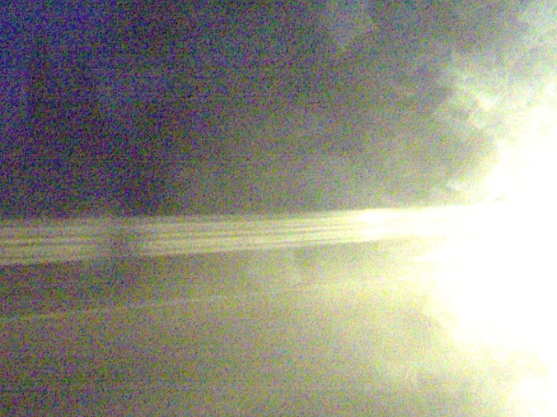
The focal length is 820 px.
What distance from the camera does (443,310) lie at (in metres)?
10.9

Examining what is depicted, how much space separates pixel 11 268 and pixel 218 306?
4302mm

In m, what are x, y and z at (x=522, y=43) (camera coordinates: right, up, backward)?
(9.94, 6.55, -34.92)

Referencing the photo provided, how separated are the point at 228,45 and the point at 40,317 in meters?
29.8

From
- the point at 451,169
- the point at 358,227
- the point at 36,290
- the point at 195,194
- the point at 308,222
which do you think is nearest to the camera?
the point at 36,290

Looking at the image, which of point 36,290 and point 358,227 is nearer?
point 36,290

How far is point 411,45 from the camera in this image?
3211 centimetres

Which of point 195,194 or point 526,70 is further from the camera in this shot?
point 195,194

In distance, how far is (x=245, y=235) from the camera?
17.0 metres

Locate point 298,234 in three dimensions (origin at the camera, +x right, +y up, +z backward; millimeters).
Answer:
(425, -564, -18322)

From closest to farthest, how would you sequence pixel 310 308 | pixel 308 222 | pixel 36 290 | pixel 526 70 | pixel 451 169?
pixel 310 308, pixel 36 290, pixel 308 222, pixel 451 169, pixel 526 70

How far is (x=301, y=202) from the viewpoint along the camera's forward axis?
22342 mm

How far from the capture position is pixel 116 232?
14671 mm

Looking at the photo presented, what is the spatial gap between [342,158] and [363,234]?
17.1 m

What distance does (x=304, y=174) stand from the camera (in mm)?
23253

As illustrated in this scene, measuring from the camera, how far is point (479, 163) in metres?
32.4

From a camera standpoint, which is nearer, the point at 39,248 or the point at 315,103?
the point at 39,248

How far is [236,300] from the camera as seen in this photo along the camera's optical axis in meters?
11.6

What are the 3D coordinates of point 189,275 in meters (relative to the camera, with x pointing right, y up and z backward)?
(-1.68, -1.22, -15.36)

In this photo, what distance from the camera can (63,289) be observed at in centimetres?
1361

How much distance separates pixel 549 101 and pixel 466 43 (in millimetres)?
5069

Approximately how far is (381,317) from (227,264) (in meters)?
6.78

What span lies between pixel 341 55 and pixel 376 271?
17.2 metres
